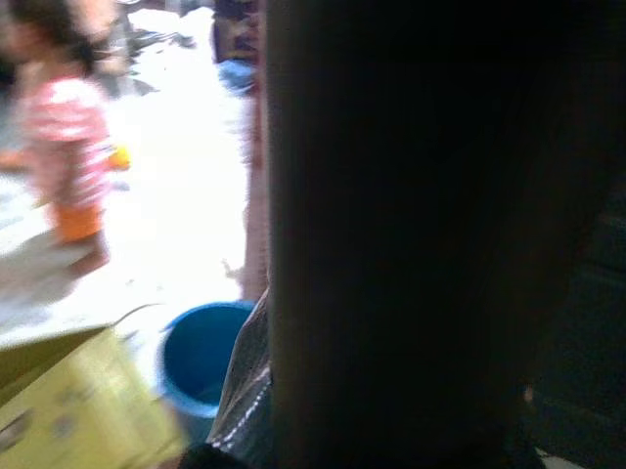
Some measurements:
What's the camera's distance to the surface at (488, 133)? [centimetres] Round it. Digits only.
5
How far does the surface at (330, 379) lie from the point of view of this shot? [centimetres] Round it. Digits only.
7
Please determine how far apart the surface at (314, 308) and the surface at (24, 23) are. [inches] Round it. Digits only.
47
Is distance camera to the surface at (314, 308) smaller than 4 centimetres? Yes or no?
No
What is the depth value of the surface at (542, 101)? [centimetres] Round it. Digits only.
5
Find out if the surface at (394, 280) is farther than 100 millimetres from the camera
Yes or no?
No
